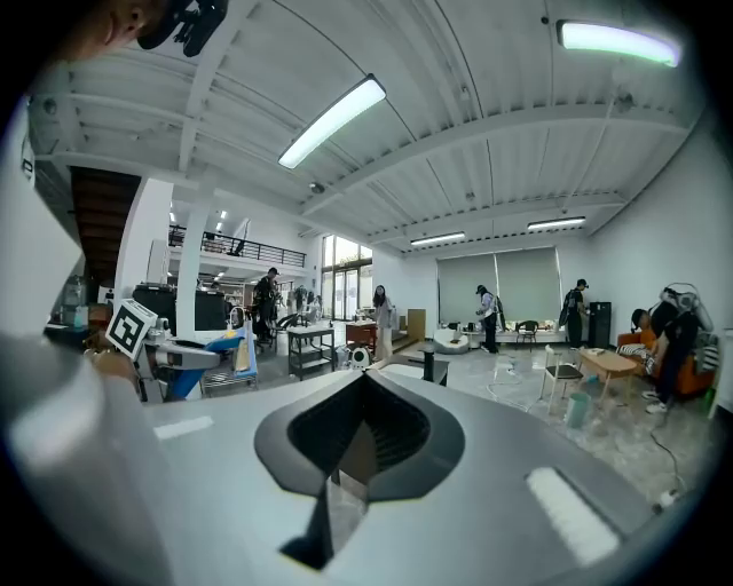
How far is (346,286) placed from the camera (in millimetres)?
5820

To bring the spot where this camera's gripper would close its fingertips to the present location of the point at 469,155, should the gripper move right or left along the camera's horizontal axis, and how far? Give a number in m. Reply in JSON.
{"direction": "right", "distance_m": 1.254}

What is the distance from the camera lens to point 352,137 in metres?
1.54

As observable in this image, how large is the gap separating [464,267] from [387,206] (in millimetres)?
3354

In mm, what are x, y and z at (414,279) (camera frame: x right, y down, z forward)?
(1573, -262, 5662)

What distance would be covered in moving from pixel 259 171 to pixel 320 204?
40.07 inches

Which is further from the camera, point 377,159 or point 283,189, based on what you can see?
point 283,189

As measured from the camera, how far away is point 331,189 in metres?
2.33

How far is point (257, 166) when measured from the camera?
1.76 m

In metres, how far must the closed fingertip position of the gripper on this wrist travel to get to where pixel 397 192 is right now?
2.98

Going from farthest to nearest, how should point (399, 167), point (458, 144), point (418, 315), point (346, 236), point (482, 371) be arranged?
1. point (418, 315)
2. point (346, 236)
3. point (482, 371)
4. point (399, 167)
5. point (458, 144)

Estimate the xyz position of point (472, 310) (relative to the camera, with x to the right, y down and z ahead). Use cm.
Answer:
(314.6, 68.9, 468.8)

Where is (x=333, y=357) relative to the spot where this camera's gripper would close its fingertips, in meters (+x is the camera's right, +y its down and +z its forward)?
(-0.585, 1.206, 2.856)

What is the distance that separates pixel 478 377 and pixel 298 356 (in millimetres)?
2945

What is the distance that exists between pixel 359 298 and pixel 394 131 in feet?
16.01

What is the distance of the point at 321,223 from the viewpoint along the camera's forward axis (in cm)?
320.4

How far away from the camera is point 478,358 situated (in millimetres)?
3227

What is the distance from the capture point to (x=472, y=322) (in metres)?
4.66

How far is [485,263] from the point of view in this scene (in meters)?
4.56

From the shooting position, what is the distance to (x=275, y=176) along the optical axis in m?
2.08

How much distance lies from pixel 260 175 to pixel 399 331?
5601 mm

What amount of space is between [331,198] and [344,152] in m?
0.72

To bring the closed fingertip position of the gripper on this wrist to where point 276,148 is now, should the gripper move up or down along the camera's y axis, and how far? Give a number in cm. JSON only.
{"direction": "up", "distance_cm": 170.0}

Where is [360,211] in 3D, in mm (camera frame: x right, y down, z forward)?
(-127, -1474, 3178)

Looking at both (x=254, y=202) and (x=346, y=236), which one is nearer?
(x=254, y=202)

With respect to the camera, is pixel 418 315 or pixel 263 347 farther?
pixel 418 315

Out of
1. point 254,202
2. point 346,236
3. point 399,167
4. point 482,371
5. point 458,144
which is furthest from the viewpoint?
point 346,236
